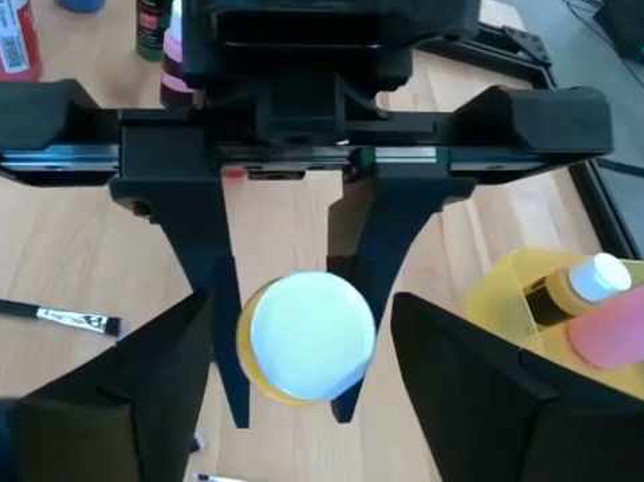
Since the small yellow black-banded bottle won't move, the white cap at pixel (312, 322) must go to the right in the image to meet it.
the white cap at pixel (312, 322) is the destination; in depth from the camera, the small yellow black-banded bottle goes closer
